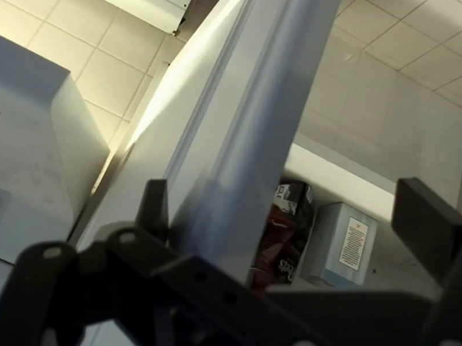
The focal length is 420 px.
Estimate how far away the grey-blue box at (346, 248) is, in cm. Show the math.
Physical span ≈ 9.8 cm
Endpoints: (311, 237), (369, 255)
Apparent span = √((369 - 311)² + (255 - 237)²) = 61 px
Distance from the camera = focal length · physical span / apparent span = 420 · 9.8 / 61 = 67.5 cm
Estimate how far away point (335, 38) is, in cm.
104.7
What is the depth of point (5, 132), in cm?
34.7
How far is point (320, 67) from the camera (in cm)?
100.8
